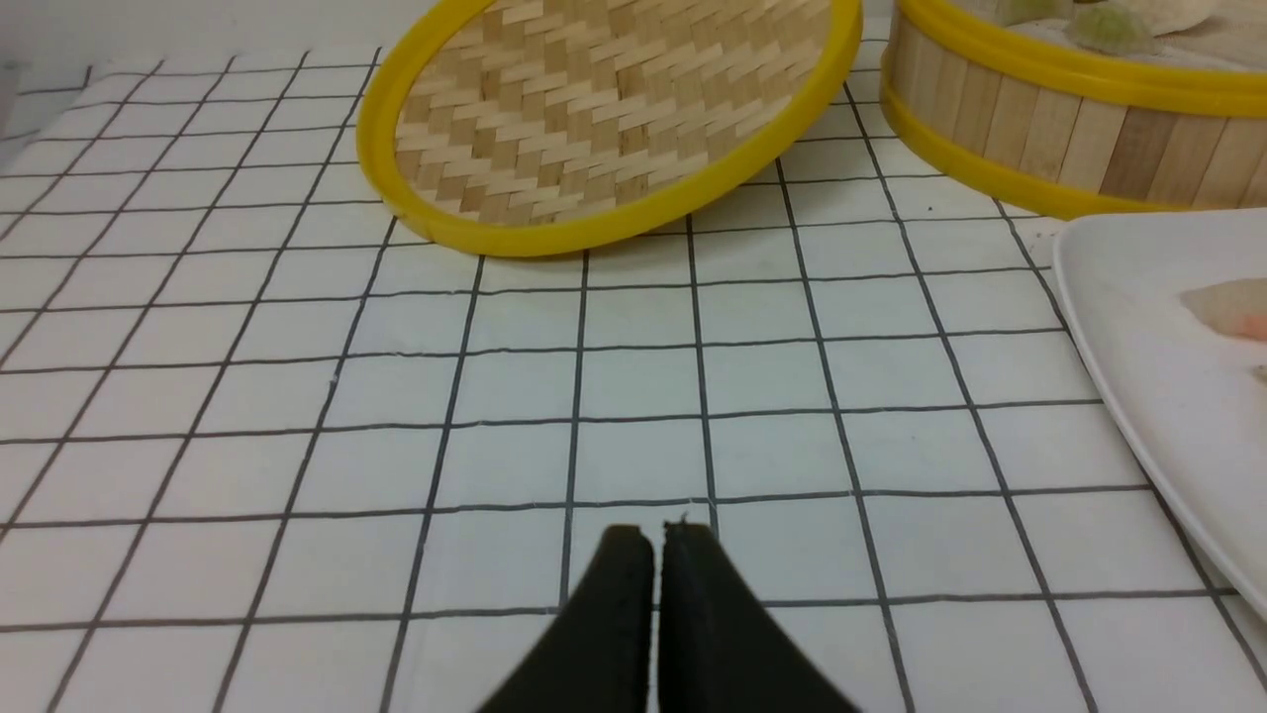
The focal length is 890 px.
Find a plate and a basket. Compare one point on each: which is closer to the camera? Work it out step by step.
Plate: pixel (1185, 397), depth ≈ 30.8 cm
Basket: pixel (569, 117), depth ≈ 42.5 cm
Compare the depths: 30.8 < 42.5
Closer to the camera: plate
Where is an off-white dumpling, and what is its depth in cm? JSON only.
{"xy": [1229, 303], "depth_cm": 32.9}
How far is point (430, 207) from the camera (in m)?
0.400
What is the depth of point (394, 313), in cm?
37.0
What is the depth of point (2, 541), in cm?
29.0
